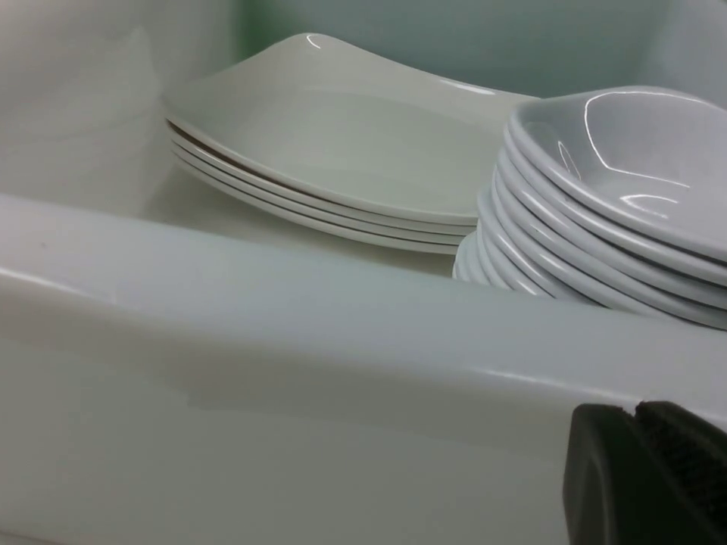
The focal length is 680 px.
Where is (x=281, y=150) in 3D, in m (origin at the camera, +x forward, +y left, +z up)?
(0.454, 0.054, 0.081)

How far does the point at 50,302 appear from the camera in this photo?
13.1 centimetres

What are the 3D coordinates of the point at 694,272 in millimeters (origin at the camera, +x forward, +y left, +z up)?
(184, -89, 0)

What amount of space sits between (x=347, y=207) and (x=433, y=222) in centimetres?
4.8

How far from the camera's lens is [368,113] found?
52.0 centimetres

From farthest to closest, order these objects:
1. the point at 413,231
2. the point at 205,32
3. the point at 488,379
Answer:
the point at 205,32, the point at 413,231, the point at 488,379

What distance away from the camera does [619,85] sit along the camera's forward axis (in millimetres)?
575

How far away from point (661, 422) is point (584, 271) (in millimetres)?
108

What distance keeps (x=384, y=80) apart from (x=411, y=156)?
94 mm

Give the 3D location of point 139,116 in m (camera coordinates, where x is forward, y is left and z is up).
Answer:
(0.383, 0.124, 0.087)

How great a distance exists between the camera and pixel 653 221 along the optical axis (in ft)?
0.618

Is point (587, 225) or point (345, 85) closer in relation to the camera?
point (587, 225)

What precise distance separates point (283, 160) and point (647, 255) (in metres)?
0.291

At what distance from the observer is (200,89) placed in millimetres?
463

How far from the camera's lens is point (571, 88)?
1.900 feet

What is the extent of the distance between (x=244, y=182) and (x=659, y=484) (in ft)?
1.066

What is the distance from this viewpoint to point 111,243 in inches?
5.37

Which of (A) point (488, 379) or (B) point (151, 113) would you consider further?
(B) point (151, 113)

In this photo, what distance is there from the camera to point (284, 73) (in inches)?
20.84

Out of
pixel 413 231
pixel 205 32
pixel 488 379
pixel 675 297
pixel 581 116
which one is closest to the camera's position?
pixel 488 379

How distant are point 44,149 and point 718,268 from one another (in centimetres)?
26.2

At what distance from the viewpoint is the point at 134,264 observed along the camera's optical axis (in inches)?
5.24

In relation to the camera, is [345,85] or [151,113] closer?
[151,113]
